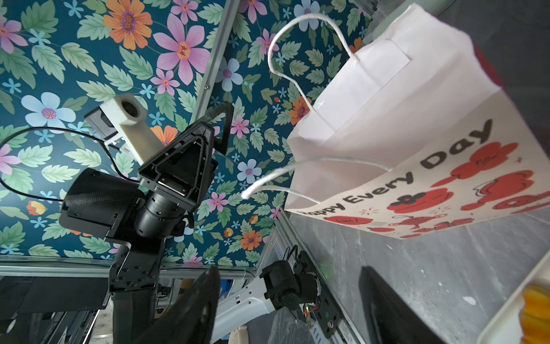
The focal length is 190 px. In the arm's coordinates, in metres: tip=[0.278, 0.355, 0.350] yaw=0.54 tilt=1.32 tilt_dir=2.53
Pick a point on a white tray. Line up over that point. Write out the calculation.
White tray: pixel (503, 331)
Going straight down, the gripper lands at: (507, 295)
Error right in the picture ≈ -0.021 m
Error up in the picture ≈ -0.034 m
Picture right, in the arm's axes = (cos(yaw), sin(yaw)) = (cos(0.54), sin(0.54)) = (0.858, 0.514)
Picture up, in the arm's axes = (-sin(yaw), cos(yaw)) = (-0.514, 0.858)
Move = error right * picture right + error up * picture up = -0.021 * (0.858, 0.514) + (-0.034) * (-0.514, 0.858) = (-0.001, -0.040) m
New position = tip + move = (0.278, 0.355) + (-0.001, -0.040) = (0.277, 0.315) m
Distance to move = sqrt((-0.001)^2 + (-0.040)^2) = 0.040 m
Lined up already (within 0.02 m)? 0.040 >= 0.02, so no
